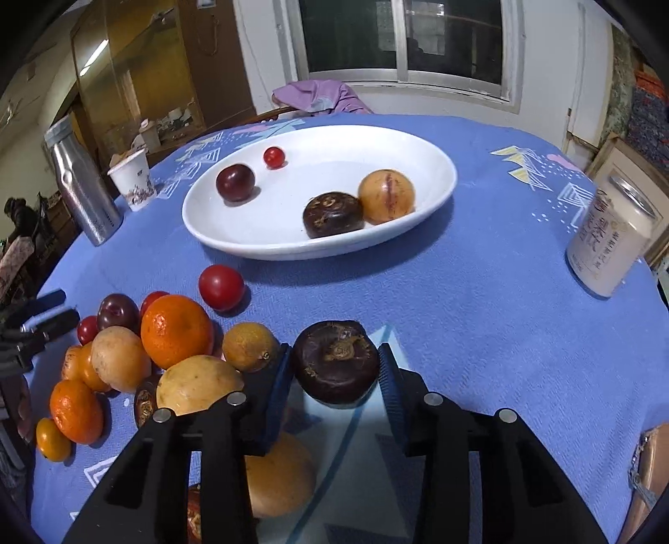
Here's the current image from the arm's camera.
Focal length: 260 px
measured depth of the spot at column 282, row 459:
8.2cm
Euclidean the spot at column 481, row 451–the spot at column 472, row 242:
16.2cm
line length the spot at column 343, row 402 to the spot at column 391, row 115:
50.3cm
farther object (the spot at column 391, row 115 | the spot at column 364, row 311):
the spot at column 391, row 115
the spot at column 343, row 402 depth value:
10.8cm
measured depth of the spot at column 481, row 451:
6.3cm
